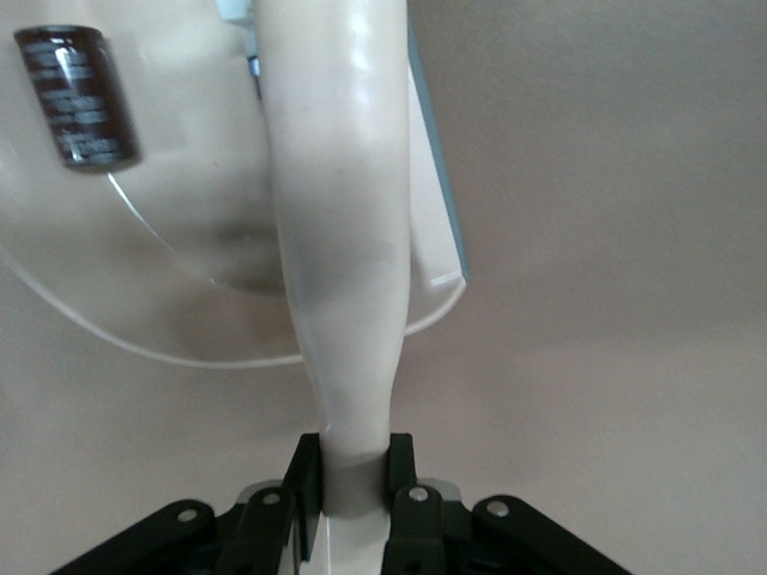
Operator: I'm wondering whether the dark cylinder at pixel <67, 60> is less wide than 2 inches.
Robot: Yes
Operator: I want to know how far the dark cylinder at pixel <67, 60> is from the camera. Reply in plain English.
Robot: About 7.0 inches from the camera.
